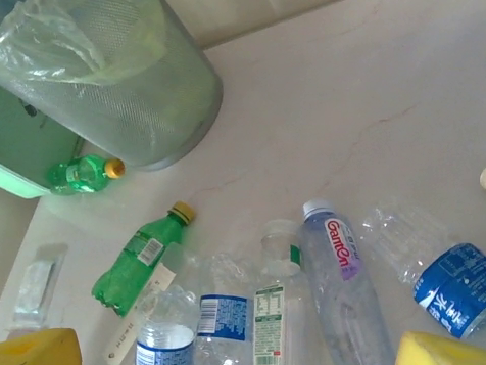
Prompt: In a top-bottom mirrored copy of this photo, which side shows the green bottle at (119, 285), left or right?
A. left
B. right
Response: A. left

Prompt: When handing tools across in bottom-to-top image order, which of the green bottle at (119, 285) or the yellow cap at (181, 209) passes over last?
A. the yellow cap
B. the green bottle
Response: A. the yellow cap

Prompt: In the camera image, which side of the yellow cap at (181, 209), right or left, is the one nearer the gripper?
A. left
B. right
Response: B. right

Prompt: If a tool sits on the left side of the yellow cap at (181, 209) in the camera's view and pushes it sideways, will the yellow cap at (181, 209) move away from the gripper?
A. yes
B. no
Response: B. no

